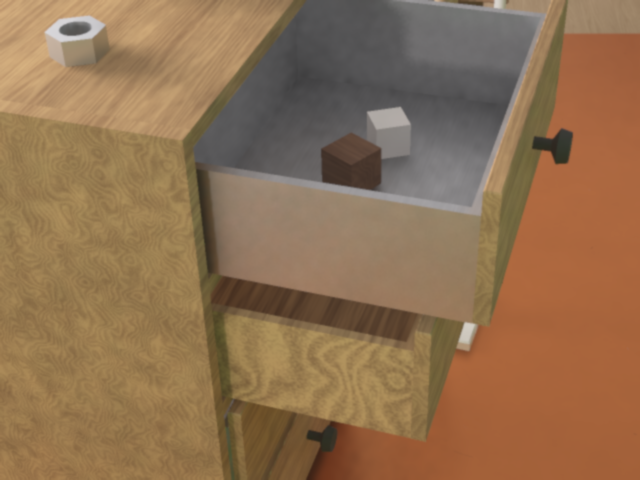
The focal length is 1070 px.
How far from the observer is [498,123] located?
94.2 cm

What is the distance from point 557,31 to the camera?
85.2 centimetres

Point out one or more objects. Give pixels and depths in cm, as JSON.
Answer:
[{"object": "nut", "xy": [77, 41], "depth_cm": 76.8}, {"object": "cube", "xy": [352, 163], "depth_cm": 83.5}]

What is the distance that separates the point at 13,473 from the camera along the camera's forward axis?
994mm

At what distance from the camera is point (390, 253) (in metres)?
0.72

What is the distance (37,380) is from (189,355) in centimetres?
16.2

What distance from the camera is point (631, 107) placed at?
5.721 ft

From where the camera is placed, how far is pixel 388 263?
730 millimetres

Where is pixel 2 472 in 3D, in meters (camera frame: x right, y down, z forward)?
(-0.298, 0.218, 0.999)

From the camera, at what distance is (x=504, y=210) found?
27.41 inches

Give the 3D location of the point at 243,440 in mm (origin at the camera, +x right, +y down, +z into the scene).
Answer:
(-64, 168, 892)

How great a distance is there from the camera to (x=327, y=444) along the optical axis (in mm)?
1083

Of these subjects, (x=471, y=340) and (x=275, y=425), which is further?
(x=471, y=340)

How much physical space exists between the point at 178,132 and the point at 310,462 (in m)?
0.54

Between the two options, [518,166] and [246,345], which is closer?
[518,166]

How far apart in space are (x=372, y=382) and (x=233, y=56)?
0.867 feet

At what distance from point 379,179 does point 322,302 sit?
5.65 inches

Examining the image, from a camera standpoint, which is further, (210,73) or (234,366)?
(234,366)
